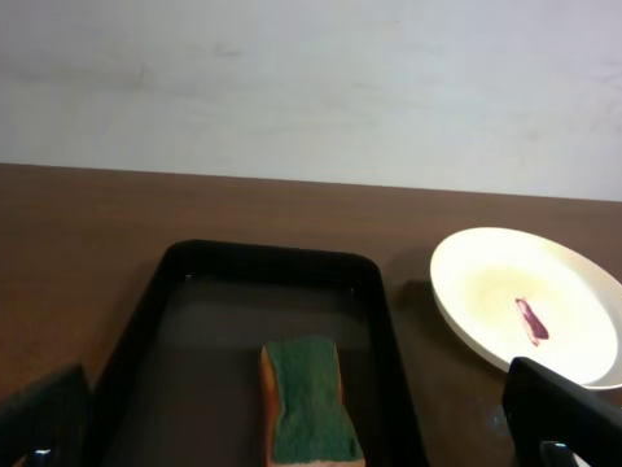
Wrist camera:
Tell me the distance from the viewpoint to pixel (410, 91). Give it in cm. 58.5
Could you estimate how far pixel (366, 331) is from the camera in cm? 35.7
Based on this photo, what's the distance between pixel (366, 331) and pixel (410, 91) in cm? 37.1
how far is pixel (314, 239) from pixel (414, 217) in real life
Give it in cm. 16.0
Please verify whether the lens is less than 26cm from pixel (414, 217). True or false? False.
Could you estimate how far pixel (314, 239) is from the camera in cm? 48.8
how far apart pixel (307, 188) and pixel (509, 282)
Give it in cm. 30.2
